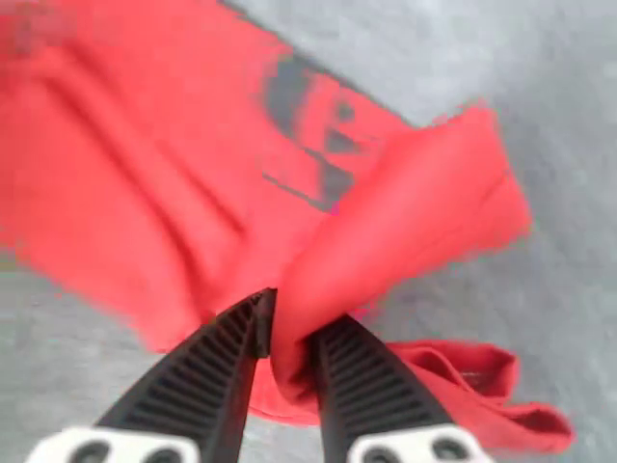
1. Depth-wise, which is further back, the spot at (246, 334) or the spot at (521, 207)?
the spot at (521, 207)
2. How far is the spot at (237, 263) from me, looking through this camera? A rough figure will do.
approx. 19 centimetres
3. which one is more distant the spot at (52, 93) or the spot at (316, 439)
the spot at (316, 439)
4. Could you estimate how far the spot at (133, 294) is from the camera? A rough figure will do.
approx. 20 centimetres
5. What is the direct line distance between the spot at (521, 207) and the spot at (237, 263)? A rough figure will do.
approx. 13 centimetres
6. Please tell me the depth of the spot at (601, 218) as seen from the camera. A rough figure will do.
approx. 21 centimetres
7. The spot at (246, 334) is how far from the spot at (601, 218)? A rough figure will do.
approx. 18 centimetres
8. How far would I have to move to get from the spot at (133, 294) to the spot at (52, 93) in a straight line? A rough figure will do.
approx. 9 centimetres
